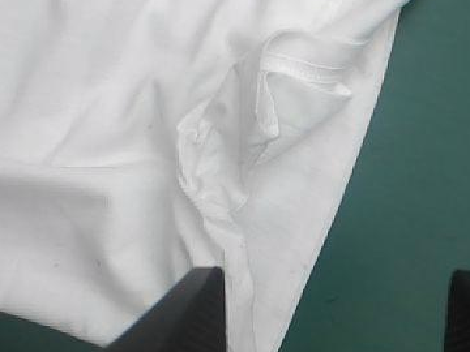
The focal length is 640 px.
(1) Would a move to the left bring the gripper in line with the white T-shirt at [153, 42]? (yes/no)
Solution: Yes
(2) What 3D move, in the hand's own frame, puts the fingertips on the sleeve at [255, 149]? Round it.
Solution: 4 centimeters left, 3 centimeters down, 16 centimeters forward
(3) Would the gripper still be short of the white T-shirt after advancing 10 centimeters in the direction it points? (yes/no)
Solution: Yes
